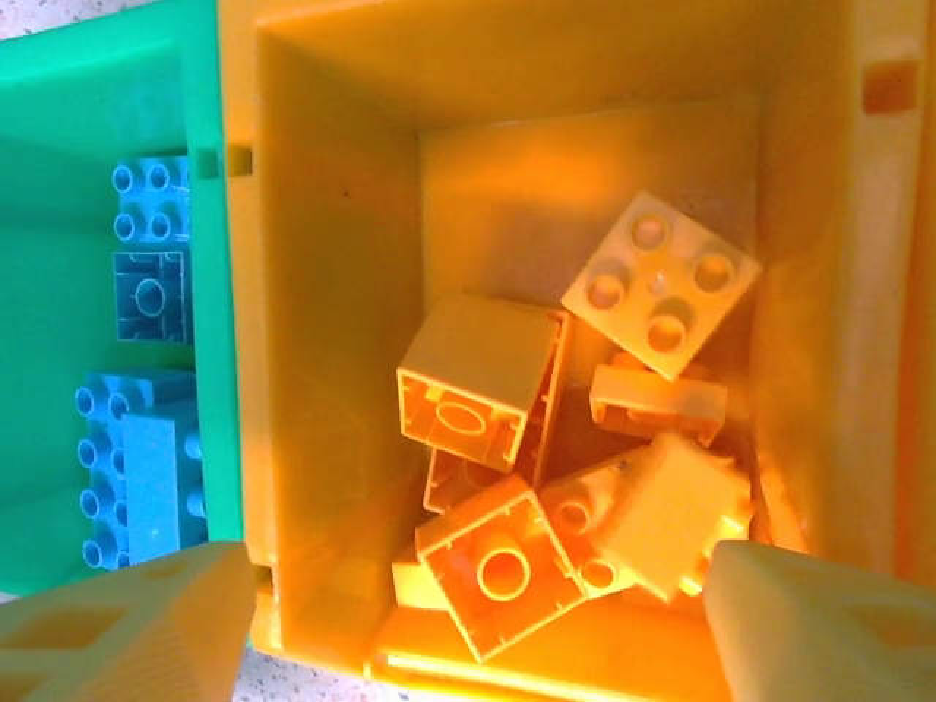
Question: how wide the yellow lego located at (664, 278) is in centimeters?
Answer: 3

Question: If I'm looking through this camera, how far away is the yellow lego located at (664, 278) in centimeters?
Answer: 13

